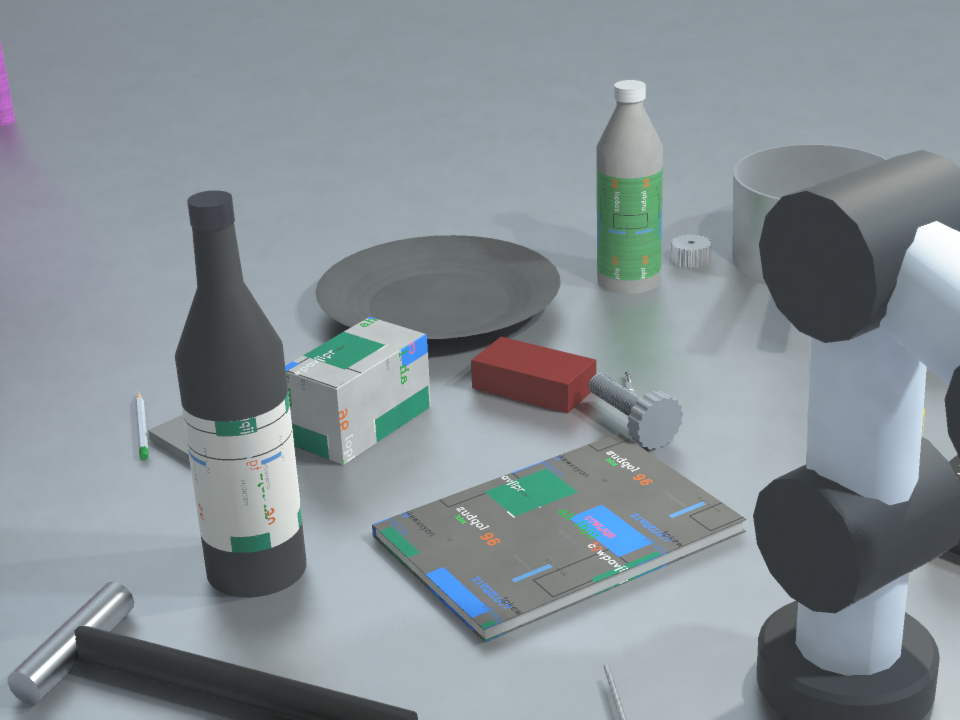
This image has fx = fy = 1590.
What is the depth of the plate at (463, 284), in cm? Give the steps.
Actual span ≈ 24.3 cm
Edges: (316, 294), (559, 279)
Apparent span = sqrt((559 - 316)^2 + (294 - 279)^2) = 243 px
Distance = focal length * actual span / apparent span = 1590 * 24.3 / 243 = 159.0 cm
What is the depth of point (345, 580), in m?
1.189
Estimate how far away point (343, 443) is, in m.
1.328
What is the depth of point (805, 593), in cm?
98.9
